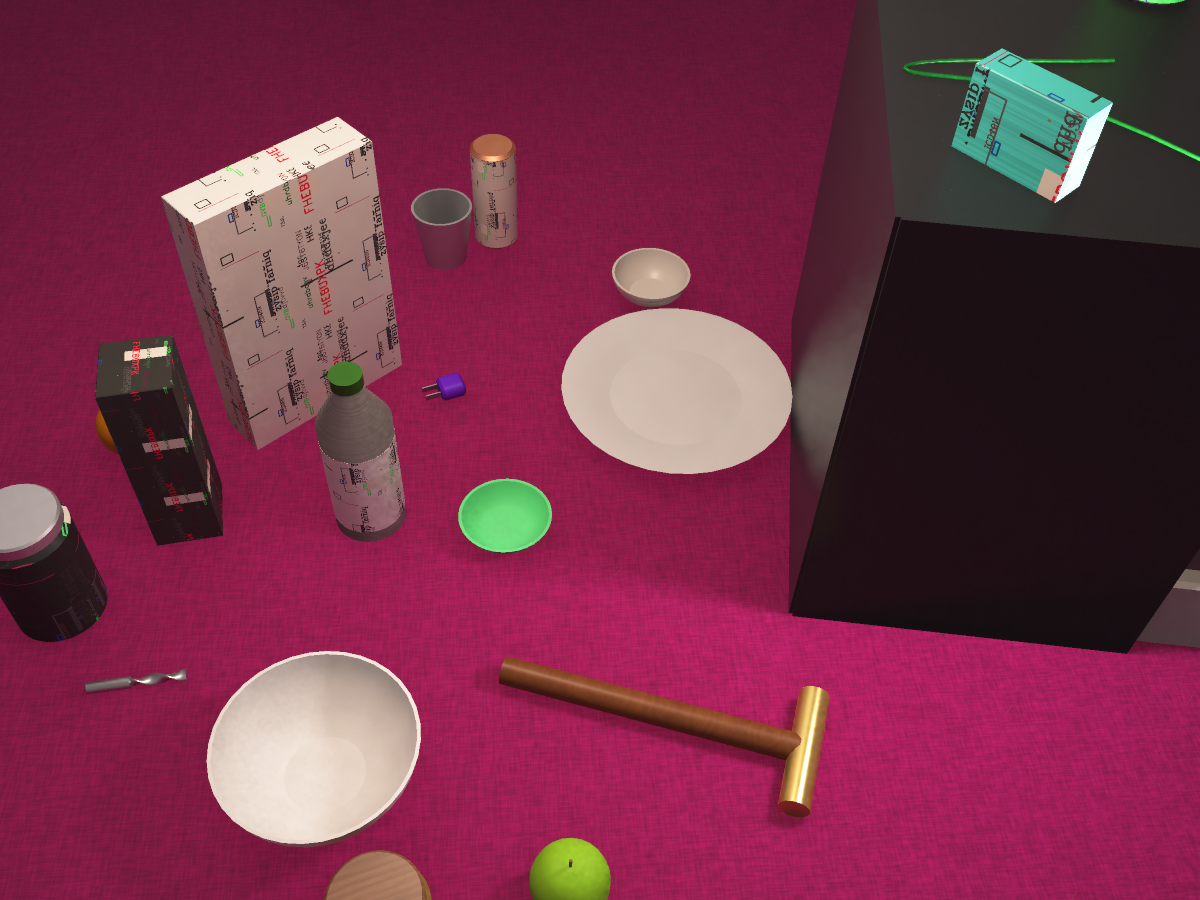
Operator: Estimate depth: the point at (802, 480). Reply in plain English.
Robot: Looks like 43.6 inches.
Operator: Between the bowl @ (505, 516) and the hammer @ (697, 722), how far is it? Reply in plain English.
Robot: Looks like 11.5 inches.
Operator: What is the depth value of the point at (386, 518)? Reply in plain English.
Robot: Roughly 44.5 inches from the viewpoint.
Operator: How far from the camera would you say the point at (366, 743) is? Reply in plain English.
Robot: It's about 39.4 inches away.
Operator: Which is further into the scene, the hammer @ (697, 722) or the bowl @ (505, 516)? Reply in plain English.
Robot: I'd go with the bowl.
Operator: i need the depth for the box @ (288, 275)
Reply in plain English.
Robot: Roughly 43.8 inches from the viewpoint.
